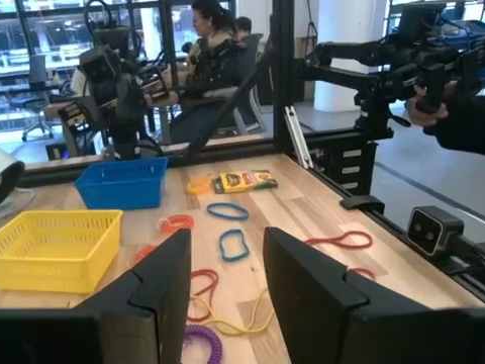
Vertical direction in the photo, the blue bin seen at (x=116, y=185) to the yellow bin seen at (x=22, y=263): down.
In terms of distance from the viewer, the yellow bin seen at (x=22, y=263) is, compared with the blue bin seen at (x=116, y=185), closer.
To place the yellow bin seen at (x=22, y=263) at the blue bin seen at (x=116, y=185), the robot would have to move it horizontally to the right in the image.
